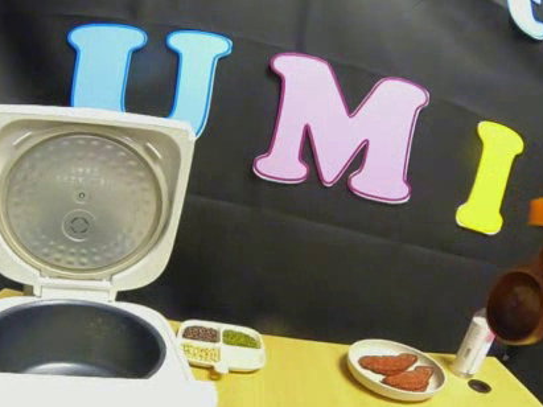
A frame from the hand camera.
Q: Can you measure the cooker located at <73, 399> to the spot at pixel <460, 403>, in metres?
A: Approx. 0.687m.
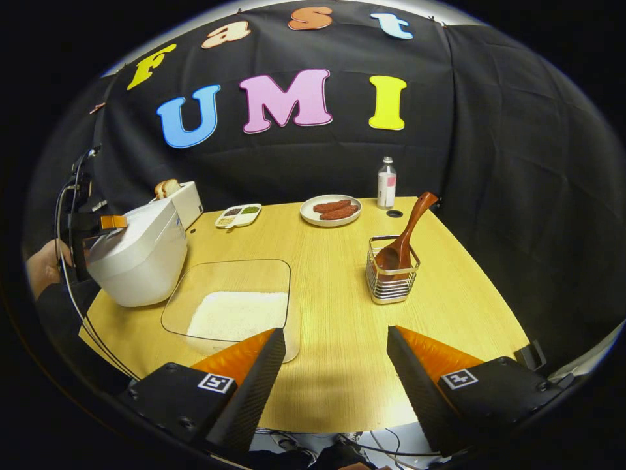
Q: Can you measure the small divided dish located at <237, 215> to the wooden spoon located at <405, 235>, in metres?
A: Approx. 0.588m.
